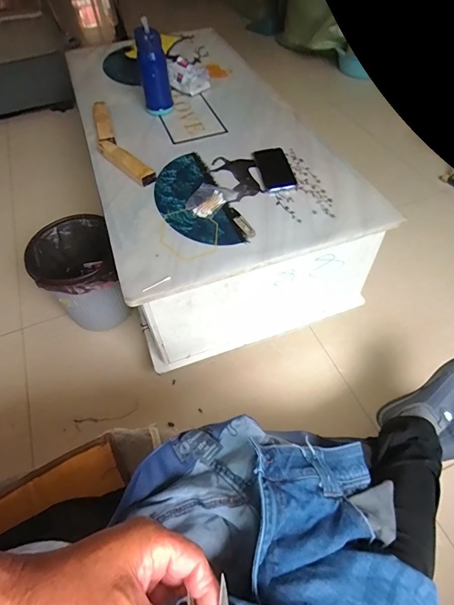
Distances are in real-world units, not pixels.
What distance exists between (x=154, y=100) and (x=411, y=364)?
1059mm

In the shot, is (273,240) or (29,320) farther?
(29,320)

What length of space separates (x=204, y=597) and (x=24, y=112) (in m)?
2.396

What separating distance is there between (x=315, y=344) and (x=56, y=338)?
78.0 centimetres

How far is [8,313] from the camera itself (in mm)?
1128

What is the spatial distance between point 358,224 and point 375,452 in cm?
45.2

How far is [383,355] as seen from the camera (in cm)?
104.1

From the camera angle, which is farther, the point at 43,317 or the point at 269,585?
the point at 43,317

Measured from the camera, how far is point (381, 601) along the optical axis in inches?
13.87

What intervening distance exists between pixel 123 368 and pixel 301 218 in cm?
63.1

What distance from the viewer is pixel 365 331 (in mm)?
1090

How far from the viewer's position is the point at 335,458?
0.472 meters

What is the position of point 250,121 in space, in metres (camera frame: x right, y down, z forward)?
(0.069, -0.531, 1.055)

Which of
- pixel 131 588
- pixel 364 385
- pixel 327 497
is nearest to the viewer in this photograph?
pixel 131 588

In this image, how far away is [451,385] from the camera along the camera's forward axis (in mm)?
705

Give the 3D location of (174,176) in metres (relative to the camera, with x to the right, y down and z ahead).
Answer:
(-0.130, -0.314, 0.897)

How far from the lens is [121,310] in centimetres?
107.2

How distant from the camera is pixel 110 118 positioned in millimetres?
1055

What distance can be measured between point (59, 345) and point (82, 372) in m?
0.126

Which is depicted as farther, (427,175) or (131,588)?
(427,175)

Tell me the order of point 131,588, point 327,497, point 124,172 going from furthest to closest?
point 124,172, point 327,497, point 131,588

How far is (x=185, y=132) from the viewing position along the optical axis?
1026 millimetres

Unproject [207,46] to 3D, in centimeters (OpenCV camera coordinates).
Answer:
(-7.6, -99.7, 140.1)
